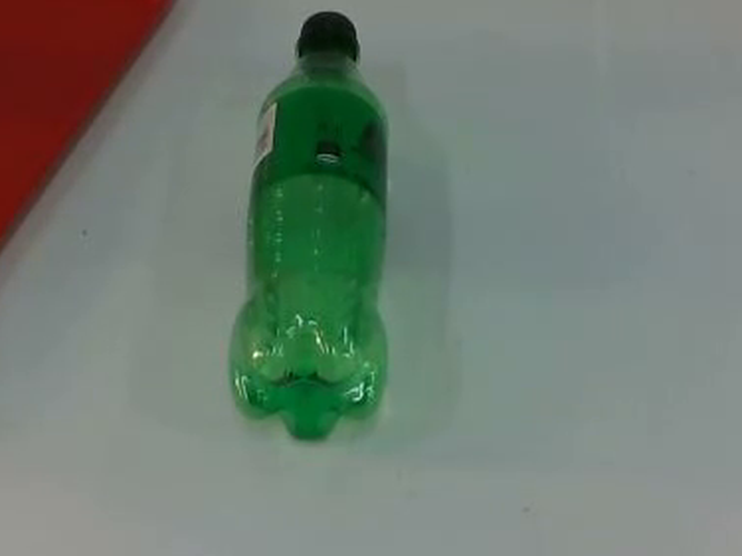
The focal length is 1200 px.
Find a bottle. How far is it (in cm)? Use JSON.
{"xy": [311, 341], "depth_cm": 45.0}
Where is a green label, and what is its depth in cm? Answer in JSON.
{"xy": [319, 131], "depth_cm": 51.4}
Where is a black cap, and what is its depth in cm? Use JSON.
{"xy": [327, 32], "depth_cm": 59.5}
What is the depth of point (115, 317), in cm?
52.8
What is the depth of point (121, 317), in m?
0.53
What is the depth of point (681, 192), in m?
0.58
